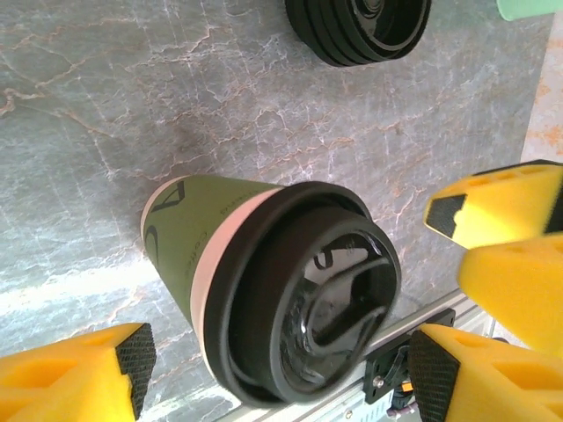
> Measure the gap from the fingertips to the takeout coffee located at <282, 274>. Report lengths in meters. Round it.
approximately 0.02m
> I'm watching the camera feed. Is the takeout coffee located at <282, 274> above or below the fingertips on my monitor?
above
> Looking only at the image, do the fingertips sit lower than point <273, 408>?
no
